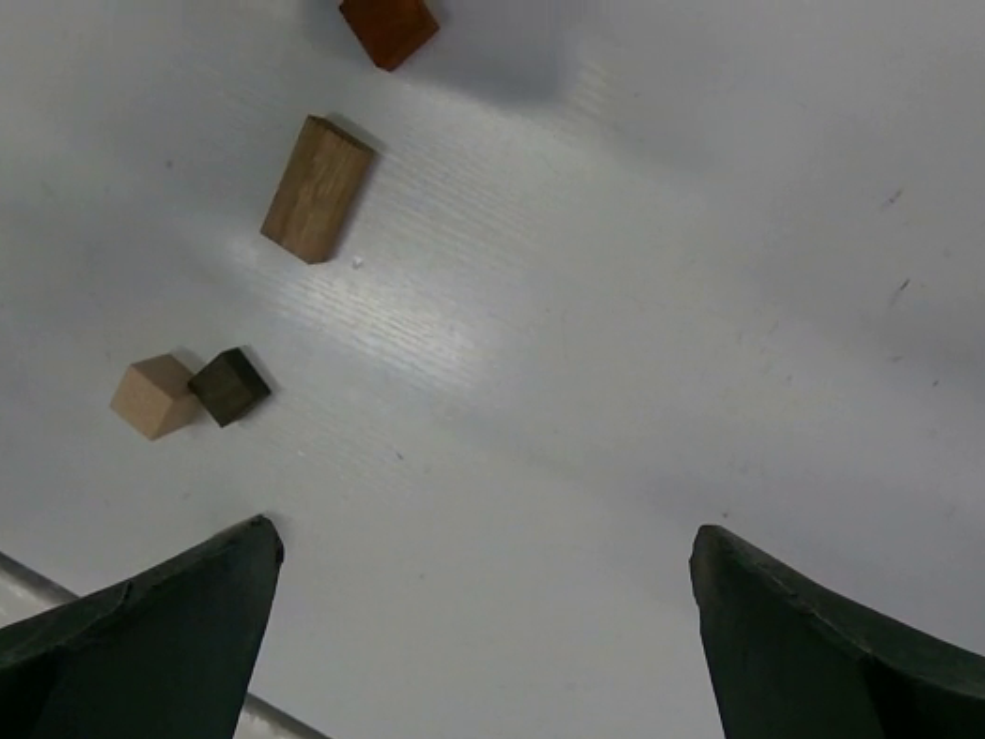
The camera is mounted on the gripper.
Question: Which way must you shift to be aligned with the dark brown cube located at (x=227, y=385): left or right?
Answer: left

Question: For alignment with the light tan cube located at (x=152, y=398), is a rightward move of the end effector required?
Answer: Nope.

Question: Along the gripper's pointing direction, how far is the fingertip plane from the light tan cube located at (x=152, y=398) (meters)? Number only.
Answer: 0.176

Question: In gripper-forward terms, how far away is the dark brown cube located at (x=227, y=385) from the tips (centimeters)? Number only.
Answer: 18.4

